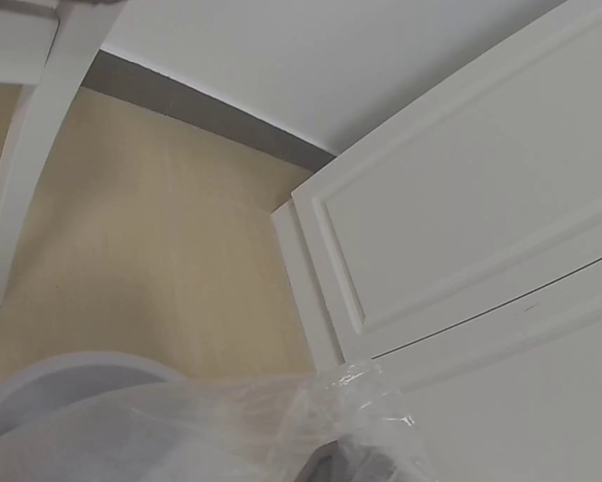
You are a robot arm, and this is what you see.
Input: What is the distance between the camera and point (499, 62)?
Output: approx. 50.9 centimetres
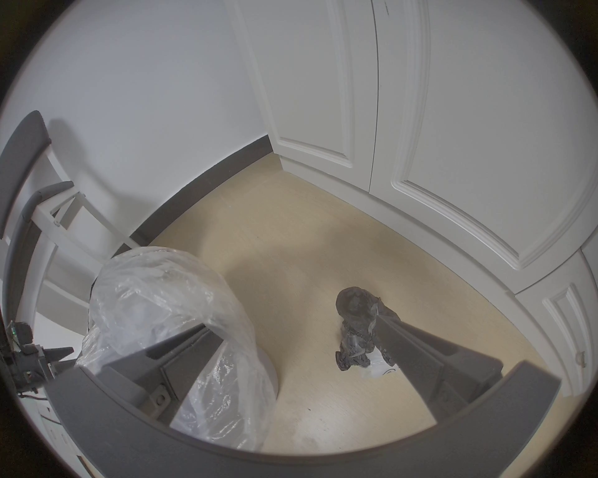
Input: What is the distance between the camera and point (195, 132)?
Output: approx. 48.9 centimetres
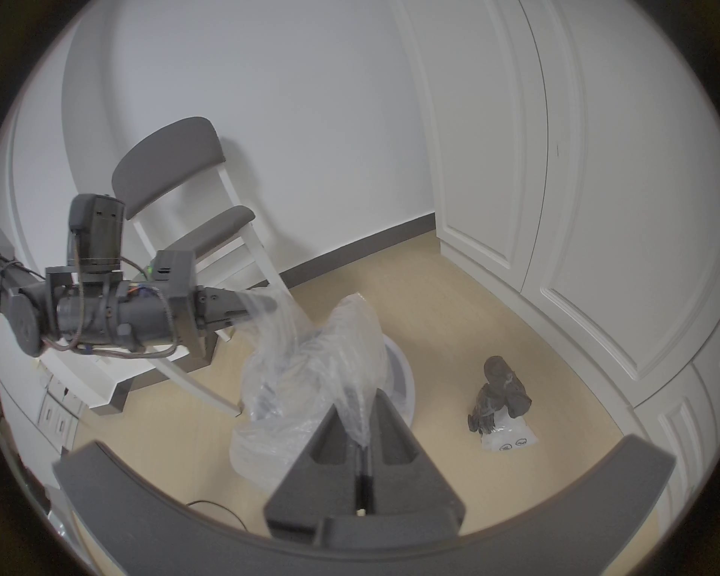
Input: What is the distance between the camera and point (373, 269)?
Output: approx. 83.7 centimetres
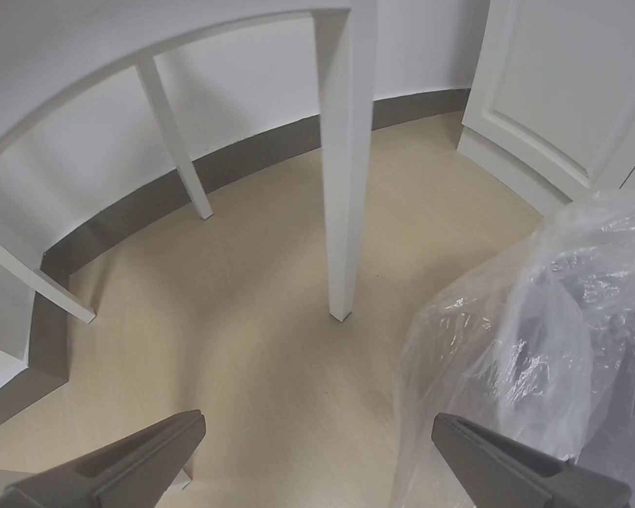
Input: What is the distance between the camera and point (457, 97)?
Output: approx. 78.7 centimetres
